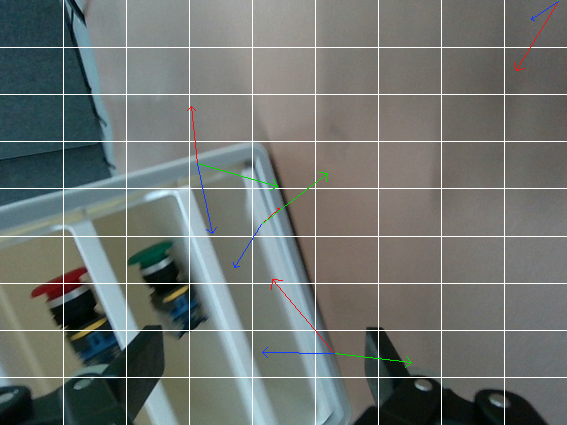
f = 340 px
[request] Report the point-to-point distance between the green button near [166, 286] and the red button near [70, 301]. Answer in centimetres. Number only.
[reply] 6.9
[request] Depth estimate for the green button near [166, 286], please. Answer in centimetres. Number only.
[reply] 28.7
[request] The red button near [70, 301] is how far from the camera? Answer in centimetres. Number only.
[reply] 24.3
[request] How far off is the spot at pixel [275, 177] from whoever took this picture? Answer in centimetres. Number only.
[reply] 31.0
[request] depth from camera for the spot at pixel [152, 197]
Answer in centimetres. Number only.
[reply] 23.6
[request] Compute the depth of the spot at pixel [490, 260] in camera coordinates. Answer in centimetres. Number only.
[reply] 19.3
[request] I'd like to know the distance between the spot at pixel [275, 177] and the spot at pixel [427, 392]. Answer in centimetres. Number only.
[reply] 23.3
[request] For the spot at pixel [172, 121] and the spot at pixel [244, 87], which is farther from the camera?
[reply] spot at pixel [172, 121]
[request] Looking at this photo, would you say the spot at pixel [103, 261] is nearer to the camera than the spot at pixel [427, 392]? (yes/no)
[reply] no
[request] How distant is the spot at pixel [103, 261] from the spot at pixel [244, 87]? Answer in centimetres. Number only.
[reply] 18.5
